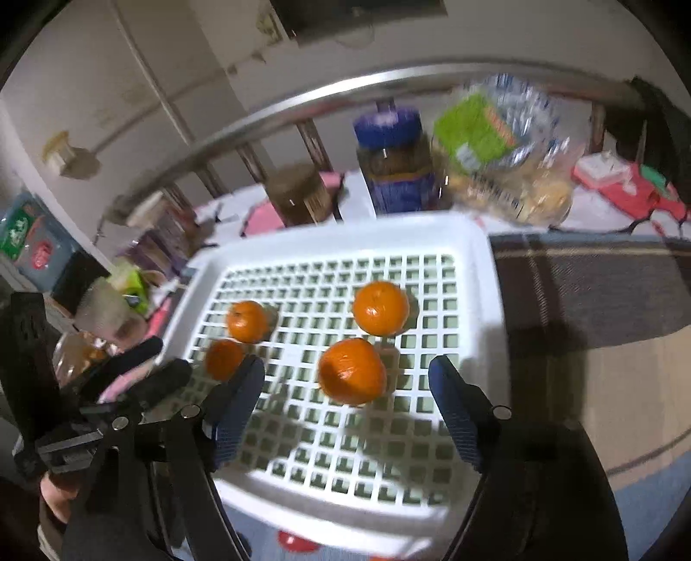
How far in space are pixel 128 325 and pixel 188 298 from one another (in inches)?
6.30

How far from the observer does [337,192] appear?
0.37 m

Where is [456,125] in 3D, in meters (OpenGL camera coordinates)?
(0.108, 0.156, -0.202)

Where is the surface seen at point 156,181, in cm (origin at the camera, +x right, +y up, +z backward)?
(-49.0, 27.9, -52.7)

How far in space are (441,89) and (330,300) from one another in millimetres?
351

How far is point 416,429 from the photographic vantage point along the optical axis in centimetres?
14.9

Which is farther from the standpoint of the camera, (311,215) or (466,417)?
(311,215)

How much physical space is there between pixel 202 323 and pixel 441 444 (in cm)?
26.9

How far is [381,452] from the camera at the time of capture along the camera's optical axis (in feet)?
0.48

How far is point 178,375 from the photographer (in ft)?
0.41

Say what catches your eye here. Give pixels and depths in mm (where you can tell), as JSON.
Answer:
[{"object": "blue-lidded jar", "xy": [394, 160], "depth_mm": 211}, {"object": "green label", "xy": [497, 151], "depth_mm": 194}, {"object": "tabletop", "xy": [605, 276]}]

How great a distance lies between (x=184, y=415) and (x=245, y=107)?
5.851 ft

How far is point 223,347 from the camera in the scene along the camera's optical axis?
0.21 metres

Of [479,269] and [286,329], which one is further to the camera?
[286,329]

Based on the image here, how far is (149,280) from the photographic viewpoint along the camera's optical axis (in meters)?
0.37

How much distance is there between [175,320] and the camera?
25.9 centimetres

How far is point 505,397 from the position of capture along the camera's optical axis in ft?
0.40

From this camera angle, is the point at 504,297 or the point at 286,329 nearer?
the point at 504,297
